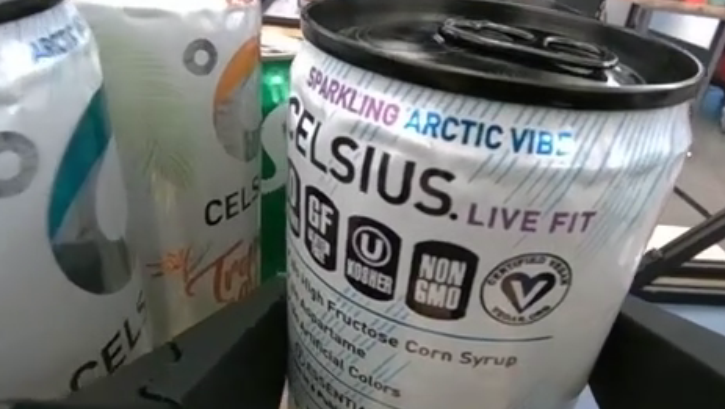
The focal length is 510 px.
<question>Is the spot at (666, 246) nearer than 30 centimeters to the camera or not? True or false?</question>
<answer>False.</answer>
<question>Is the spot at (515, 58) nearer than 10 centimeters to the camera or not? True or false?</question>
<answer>True.</answer>
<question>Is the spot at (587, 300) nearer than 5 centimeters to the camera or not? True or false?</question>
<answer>False.</answer>
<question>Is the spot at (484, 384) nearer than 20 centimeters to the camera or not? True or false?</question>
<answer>True.</answer>
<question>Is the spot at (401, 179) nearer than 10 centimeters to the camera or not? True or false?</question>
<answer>True.</answer>
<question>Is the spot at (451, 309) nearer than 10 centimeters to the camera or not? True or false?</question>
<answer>True.</answer>
